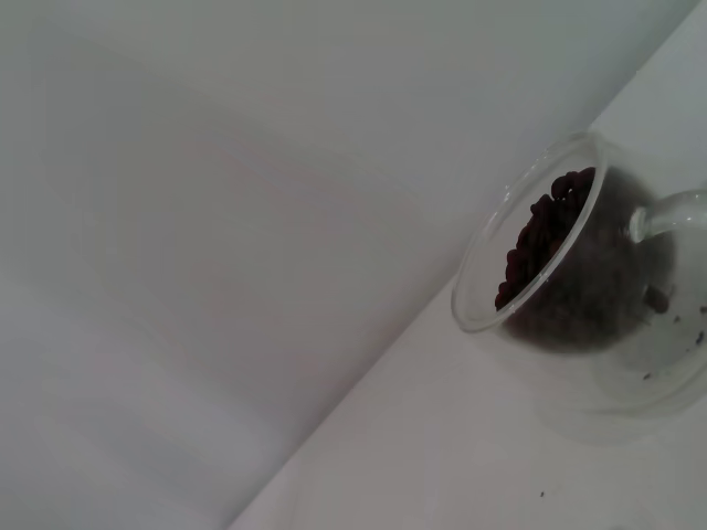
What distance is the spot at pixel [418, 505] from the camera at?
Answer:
393 millimetres
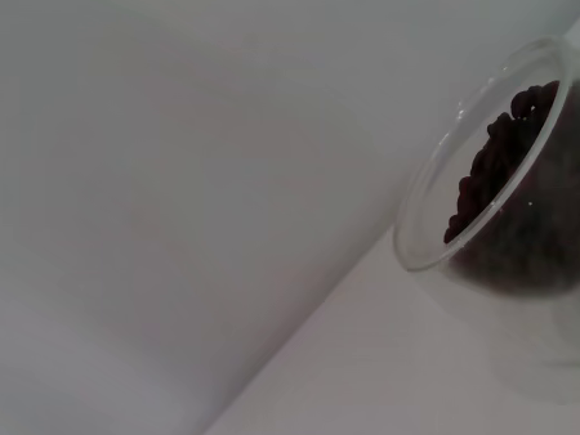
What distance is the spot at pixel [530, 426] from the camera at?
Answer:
283 millimetres
